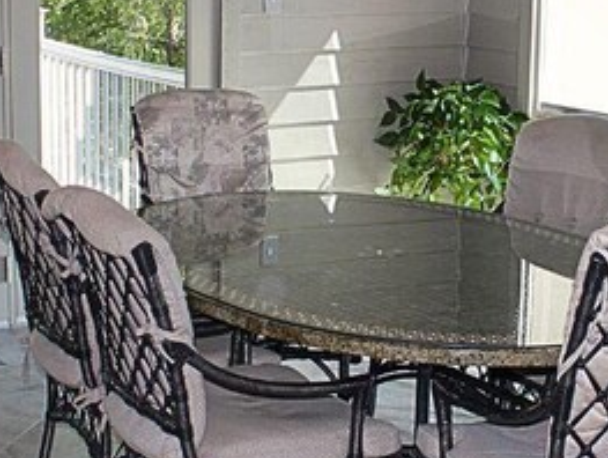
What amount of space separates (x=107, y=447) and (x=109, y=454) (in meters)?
0.02

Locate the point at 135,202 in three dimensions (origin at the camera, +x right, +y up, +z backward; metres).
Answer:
(-0.66, 0.10, -5.96)

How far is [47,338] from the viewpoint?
13.0 ft

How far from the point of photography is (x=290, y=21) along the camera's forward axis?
6210 mm

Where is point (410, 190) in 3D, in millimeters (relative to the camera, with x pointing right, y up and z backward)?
(443, 159, -6313)

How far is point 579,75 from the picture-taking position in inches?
243

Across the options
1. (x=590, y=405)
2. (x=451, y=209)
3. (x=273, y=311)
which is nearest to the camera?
(x=590, y=405)

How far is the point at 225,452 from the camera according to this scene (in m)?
3.24

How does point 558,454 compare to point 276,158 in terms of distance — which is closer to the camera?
point 558,454

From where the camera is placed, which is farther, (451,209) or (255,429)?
(451,209)

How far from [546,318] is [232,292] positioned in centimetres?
74

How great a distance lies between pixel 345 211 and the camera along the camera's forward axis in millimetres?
4515

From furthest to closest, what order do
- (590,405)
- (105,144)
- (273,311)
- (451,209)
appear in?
1. (105,144)
2. (451,209)
3. (273,311)
4. (590,405)

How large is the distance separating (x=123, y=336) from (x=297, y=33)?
3.19 meters

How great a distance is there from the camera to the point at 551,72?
20.7 feet

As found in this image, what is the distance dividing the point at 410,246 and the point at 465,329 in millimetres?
820

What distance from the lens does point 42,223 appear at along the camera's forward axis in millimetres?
3480

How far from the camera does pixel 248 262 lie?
384 centimetres

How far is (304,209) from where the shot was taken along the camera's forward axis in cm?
455

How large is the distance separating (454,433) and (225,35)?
9.93 ft

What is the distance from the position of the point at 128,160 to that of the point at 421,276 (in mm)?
2502

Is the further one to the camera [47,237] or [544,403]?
[47,237]

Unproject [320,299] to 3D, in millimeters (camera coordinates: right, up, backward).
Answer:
(37, -161, -3475)
